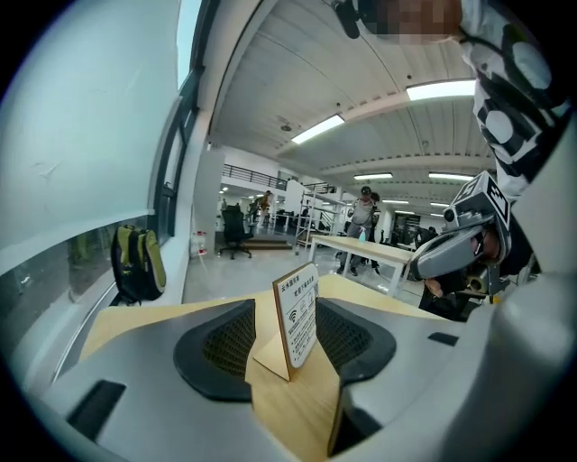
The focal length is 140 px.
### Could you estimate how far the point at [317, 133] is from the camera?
about 2063 millimeters

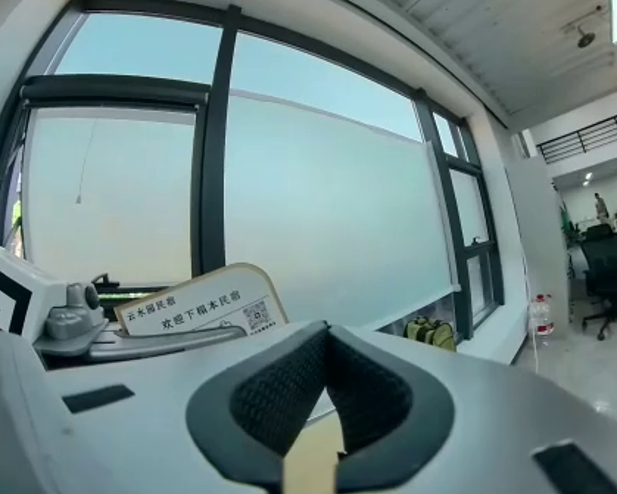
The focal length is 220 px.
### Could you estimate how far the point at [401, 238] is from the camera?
about 1313 millimeters

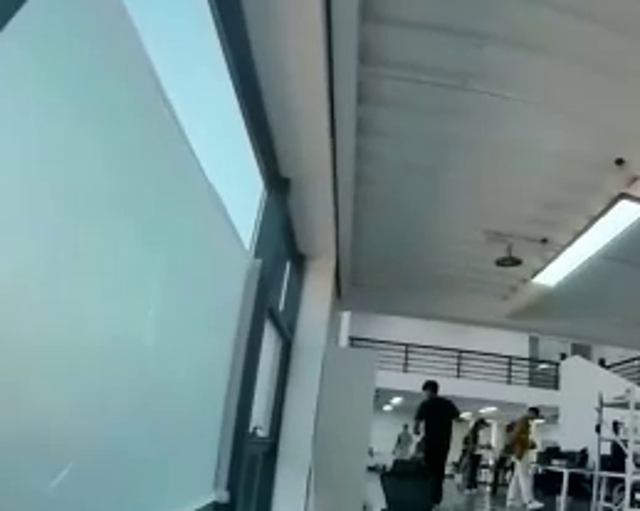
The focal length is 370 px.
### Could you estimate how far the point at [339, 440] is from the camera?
about 2409 millimeters

